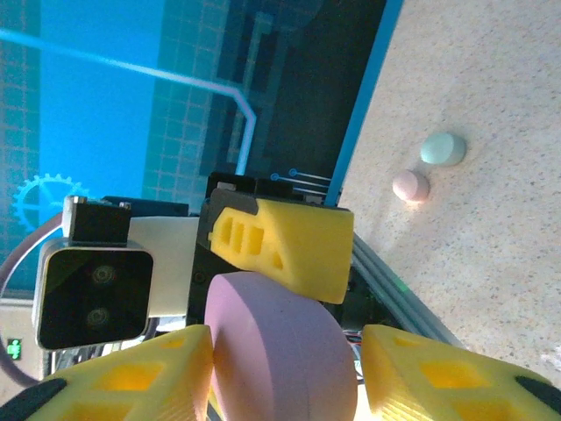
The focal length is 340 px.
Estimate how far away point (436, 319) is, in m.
0.44
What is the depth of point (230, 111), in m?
0.71
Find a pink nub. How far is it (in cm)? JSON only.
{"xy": [411, 184], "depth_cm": 48.4}
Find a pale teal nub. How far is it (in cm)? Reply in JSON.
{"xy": [443, 147], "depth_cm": 43.4}
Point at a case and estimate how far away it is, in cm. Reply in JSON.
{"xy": [280, 352], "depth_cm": 7.4}
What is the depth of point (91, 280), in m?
0.14
